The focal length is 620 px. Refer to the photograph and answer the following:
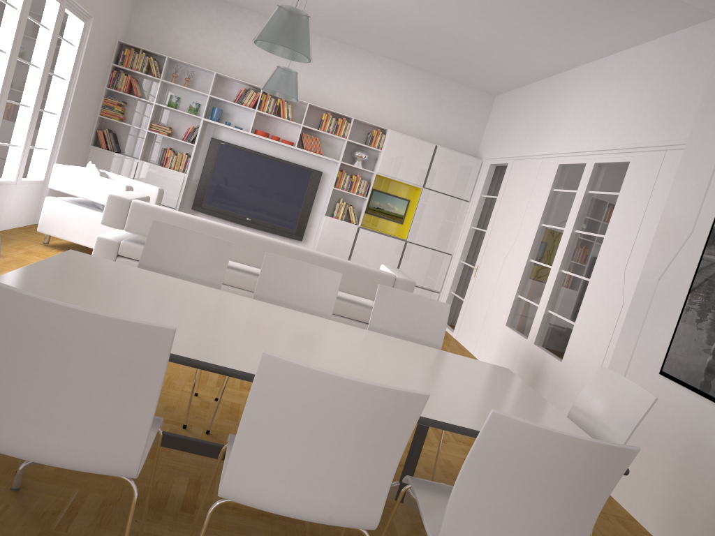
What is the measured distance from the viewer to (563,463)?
69.9 inches

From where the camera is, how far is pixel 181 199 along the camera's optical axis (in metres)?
8.68

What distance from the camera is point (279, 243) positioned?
16.8ft

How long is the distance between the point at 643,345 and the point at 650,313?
0.23 m

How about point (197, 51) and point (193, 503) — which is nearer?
point (193, 503)

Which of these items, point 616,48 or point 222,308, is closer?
point 222,308

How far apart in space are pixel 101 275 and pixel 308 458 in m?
1.51

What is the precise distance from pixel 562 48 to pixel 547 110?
102 cm

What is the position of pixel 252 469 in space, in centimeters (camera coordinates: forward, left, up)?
(173, 29, -60)

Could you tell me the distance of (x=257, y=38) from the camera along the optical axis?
4421 mm

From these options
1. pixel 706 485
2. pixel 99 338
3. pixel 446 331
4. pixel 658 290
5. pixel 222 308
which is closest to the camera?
pixel 99 338

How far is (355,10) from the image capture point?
7.33 metres

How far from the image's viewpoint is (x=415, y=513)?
3020 mm

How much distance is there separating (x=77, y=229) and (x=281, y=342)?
4.47m

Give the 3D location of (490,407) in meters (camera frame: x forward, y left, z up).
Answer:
(2.53, -0.54, -0.63)

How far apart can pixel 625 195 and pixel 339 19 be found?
443 centimetres

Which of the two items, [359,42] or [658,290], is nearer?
[658,290]

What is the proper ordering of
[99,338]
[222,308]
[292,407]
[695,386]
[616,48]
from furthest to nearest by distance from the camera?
[616,48], [695,386], [222,308], [292,407], [99,338]

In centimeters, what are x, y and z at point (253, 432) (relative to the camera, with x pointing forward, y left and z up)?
(171, 29, -49)

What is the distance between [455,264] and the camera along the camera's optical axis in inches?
355

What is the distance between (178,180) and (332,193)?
2213 millimetres

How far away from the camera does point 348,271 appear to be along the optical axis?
5.22 m

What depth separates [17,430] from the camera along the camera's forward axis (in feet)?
5.30
